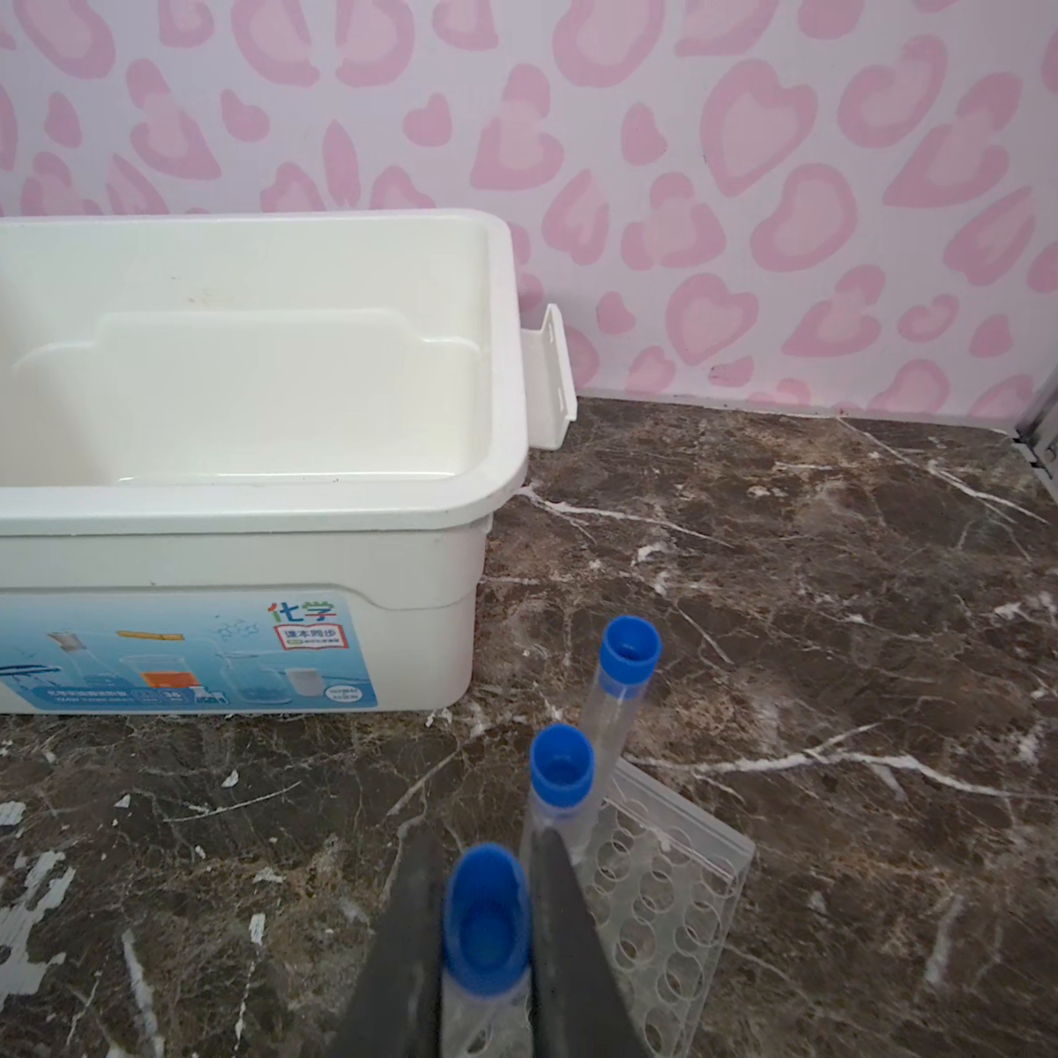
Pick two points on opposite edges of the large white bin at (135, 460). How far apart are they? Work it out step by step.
True size ≈ 26.0 cm
Opposite edges: (103, 218), (110, 712)
Size in the image = sqrt((110 - 103)^2 + (712 - 218)^2) = 494 px
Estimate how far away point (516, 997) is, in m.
0.23
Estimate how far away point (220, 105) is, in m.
0.45
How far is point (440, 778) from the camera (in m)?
0.30
